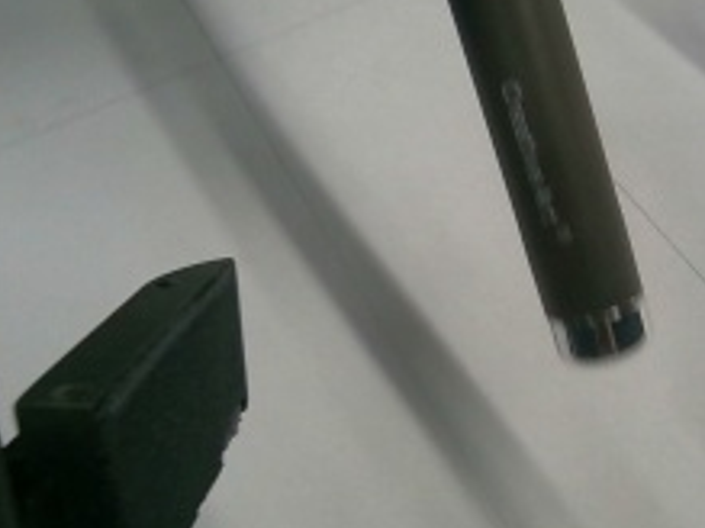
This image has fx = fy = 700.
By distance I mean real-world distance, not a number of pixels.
<question>What's the as-the-crow-flies distance from the spot at [33, 310] to the spot at [249, 146]?</question>
<answer>8.6 centimeters</answer>
<question>Please estimate how far the spot at [156, 236] lies from the spot at [674, 433].</question>
<answer>17.0 centimeters</answer>
<question>depth from camera for the spot at [156, 236]</question>
<answer>23.7 centimeters</answer>
<question>I'd like to know the distance between the spot at [452, 413] and the spot at [442, 310].</question>
<answer>3.2 centimeters</answer>
